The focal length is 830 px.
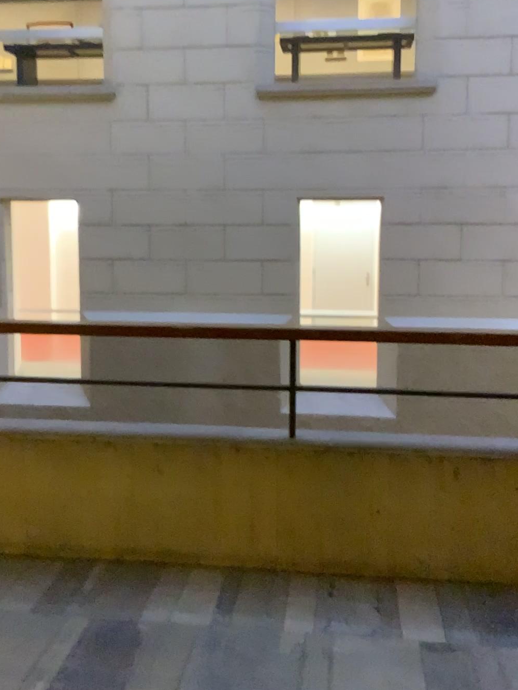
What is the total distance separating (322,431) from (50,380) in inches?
44.4

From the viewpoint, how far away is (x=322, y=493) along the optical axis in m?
3.23

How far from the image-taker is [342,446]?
3.19 metres

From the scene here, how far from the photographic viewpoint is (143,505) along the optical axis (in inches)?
130

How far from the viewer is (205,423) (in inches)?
128

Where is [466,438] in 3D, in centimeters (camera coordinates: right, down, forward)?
(77, 35, 315)

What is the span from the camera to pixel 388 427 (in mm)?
3212

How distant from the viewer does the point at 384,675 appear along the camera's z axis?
254 centimetres

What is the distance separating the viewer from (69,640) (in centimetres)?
269

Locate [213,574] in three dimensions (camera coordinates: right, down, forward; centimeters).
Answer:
(-17, 87, 319)

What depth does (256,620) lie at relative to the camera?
2.85 m

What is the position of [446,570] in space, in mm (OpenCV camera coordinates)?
(702, 847, 3203)

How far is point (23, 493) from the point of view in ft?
11.0
